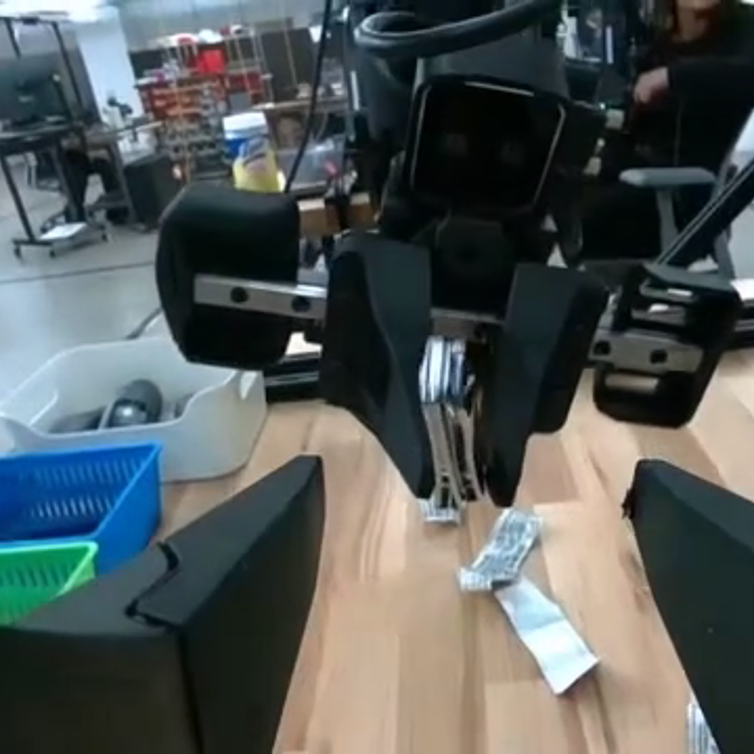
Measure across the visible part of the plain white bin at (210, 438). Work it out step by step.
Real span ≈ 21.5 cm
Opposite edges: (29, 379), (260, 430)
Apparent span = √((260 - 29)² + (430 - 379)²) = 237 px
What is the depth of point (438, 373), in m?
0.179
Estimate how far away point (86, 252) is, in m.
4.656
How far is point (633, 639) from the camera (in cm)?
35.6
